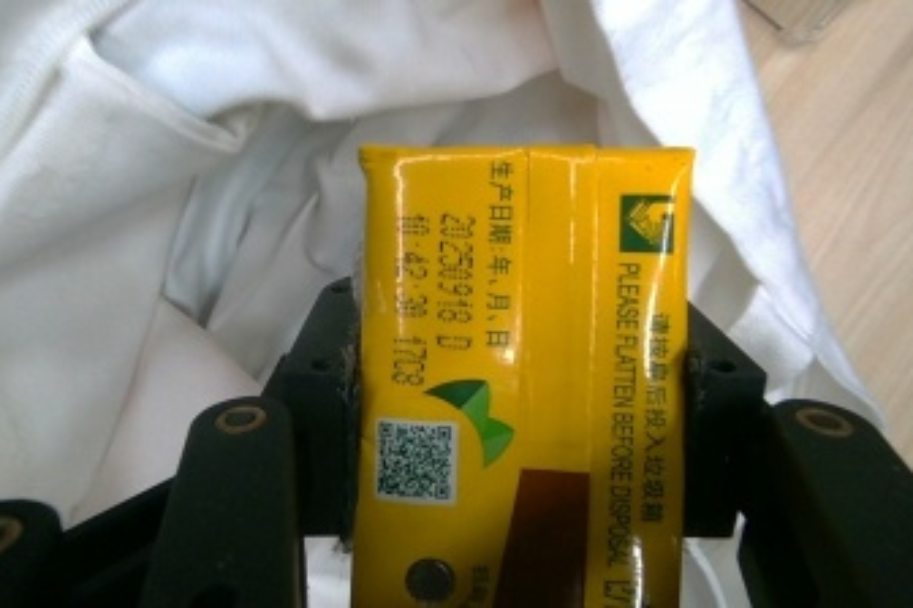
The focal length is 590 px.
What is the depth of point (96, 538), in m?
0.064
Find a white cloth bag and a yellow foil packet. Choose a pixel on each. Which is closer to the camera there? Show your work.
White cloth bag: pixel (139, 101), depth ~ 12.8 cm
Yellow foil packet: pixel (520, 508), depth ~ 7.7 cm
Comparison: 7.7 < 12.8
Closer: yellow foil packet
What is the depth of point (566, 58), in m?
0.185
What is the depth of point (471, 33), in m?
0.181
